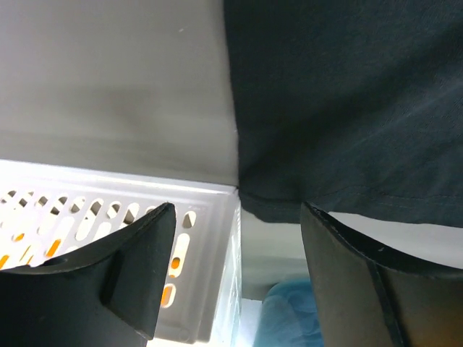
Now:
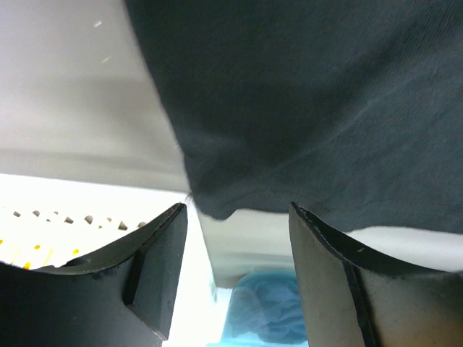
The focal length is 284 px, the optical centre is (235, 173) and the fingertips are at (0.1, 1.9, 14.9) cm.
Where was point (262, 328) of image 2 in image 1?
[293, 342]
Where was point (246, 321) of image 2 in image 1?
[277, 333]
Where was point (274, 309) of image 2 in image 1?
[307, 320]
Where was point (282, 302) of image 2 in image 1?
[314, 313]
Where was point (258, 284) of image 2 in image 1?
[290, 293]
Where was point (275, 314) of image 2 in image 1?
[308, 327]
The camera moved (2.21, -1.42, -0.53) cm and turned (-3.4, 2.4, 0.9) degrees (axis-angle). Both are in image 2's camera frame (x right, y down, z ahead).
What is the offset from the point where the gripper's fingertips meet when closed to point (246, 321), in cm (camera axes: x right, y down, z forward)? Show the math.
Match in image 1: (277, 333)
Lens distortion: small
Corrected for the turn = (277, 333) rotated by (3.4, -2.4, -0.9) degrees = (266, 310)
Shift in x = 266 - 246 = 20 px
Pixels from centre = 266 - 235 = 31 px
Depth = (focal length * move right - pixels from centre * move ahead) / shift = (284 * 2.21 - 31 * (-0.53)) / 20 = (627.64 - (-16.43)) / 20 = 644.07 / 20 = 32.2 cm
Right of the camera = (x - centre x) * depth / focal length = (246 - 235) * 32.2 / 284 = 1.2 cm
Down from the camera = (y - centre y) * depth / focal length = (321 - 173) * 32.2 / 284 = 16.8 cm
Offset = (right, down, depth) - fingertips = (1.2, 16.8, 32.2) - (0.1, 1.9, 14.9) = (1.1, 14.9, 17.3) cm
Would closing now pinch that exact spot? no
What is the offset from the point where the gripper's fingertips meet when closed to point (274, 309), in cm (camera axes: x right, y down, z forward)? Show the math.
Match in image 1: (307, 320)
Lens distortion: small
Corrected for the turn = (307, 320) rotated by (3.4, -2.4, -0.9) degrees = (295, 297)
Shift in x = 295 - 274 = 21 px
Pixels from centre = 295 - 235 = 60 px
Depth = (focal length * move right - pixels from centre * move ahead) / shift = (284 * 2.21 - 60 * (-0.53)) / 21 = (627.64 - (-31.8)) / 21 = 659.44 / 21 = 31.4 cm
Right of the camera = (x - centre x) * depth / focal length = (274 - 235) * 31.4 / 284 = 4.3 cm
Down from the camera = (y - centre y) * depth / focal length = (309 - 173) * 31.4 / 284 = 15.0 cm
Offset = (right, down, depth) - fingertips = (4.3, 15.0, 31.4) - (0.1, 1.9, 14.9) = (4.2, 13.1, 16.5) cm
Would closing now pinch that exact spot? no
